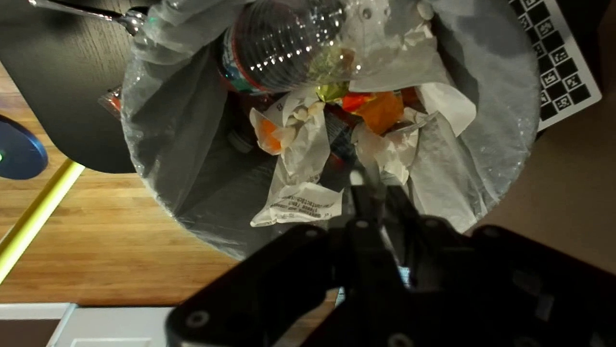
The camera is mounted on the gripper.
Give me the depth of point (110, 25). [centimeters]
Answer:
45.5 cm
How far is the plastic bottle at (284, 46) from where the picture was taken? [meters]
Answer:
0.236 m
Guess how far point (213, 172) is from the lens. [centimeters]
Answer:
32.6 cm
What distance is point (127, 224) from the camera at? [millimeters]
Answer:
1992 mm
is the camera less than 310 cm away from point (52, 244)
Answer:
yes
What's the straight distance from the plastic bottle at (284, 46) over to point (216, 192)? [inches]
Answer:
5.8 in
